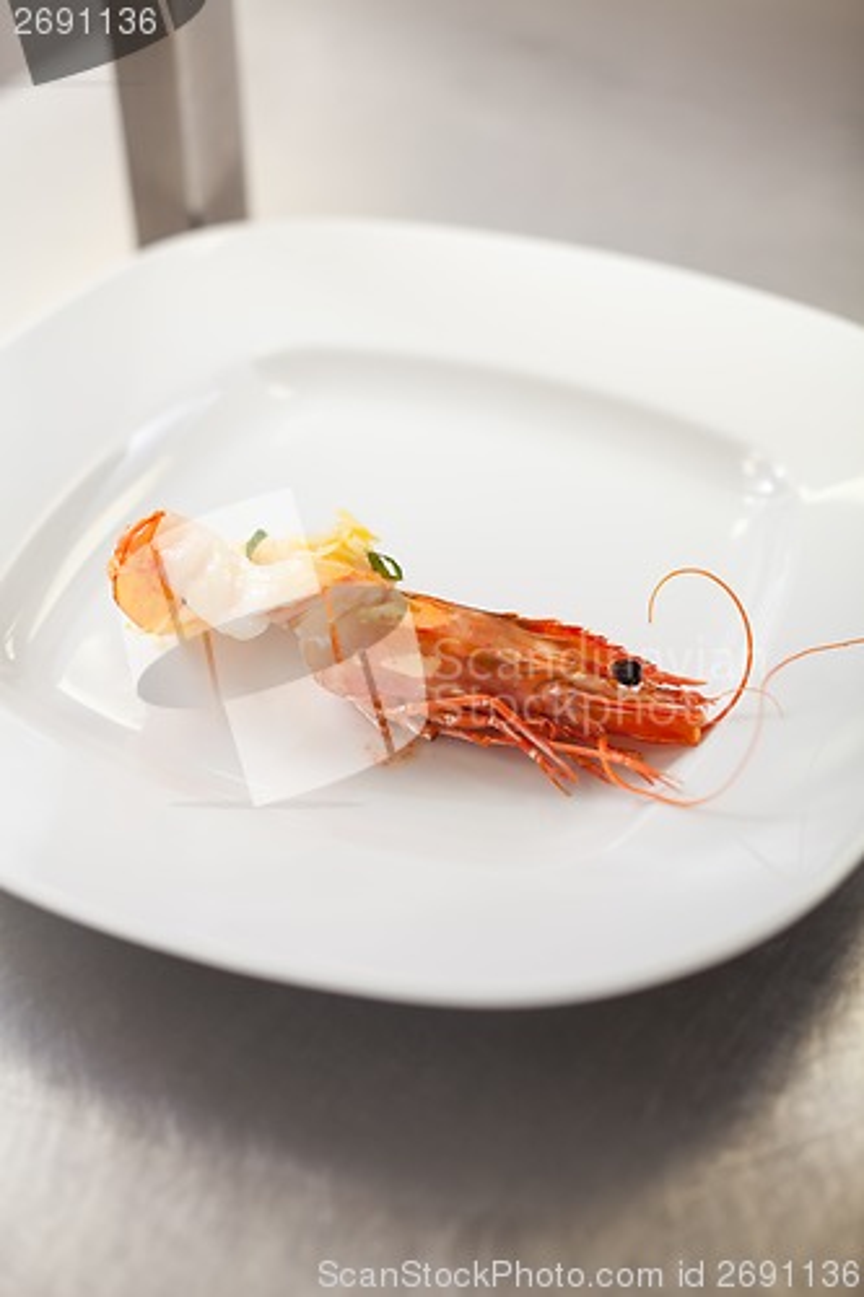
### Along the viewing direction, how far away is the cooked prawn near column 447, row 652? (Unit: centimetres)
about 58.2 centimetres

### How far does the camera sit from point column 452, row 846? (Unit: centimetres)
about 53.8 centimetres

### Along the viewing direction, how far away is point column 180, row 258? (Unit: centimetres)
about 68.9 centimetres

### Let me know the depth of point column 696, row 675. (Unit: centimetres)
about 58.2 centimetres

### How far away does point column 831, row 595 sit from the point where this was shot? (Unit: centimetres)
about 59.0 centimetres

